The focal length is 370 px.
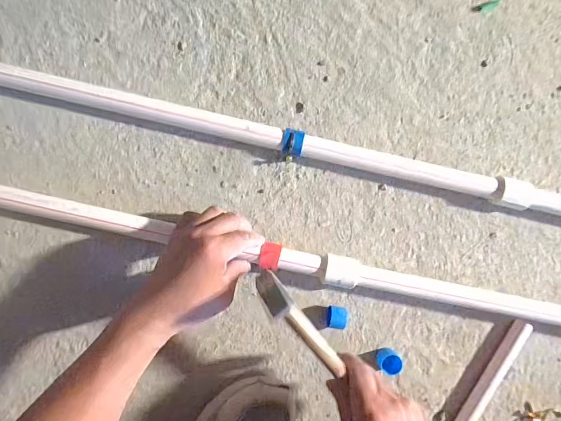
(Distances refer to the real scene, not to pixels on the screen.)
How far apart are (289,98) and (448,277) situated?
1.014 ft

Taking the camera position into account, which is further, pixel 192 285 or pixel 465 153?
pixel 465 153

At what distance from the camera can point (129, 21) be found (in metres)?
0.443

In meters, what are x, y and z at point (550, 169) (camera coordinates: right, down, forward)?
(0.358, -0.055, 0.490)

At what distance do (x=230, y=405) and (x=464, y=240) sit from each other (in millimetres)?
356

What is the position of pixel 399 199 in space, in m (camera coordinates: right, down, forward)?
(0.153, -0.014, 0.475)

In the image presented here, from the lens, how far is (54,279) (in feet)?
1.472

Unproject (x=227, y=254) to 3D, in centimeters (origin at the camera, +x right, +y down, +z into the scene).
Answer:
(-5.4, 4.5, 37.4)

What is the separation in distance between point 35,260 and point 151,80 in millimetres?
255

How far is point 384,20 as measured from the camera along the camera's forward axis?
1.522 ft

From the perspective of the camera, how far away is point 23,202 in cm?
42.3

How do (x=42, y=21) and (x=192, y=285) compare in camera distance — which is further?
(x=42, y=21)

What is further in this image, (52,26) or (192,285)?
(52,26)

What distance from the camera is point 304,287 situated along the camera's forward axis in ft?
1.543

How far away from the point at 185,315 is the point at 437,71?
1.377 ft

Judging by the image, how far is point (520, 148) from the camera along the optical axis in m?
0.487

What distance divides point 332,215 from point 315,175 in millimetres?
56

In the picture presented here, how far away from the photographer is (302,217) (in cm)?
46.6

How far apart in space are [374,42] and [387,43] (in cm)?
1.8

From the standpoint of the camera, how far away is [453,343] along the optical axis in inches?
19.27

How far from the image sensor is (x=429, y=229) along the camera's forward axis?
1.575 ft
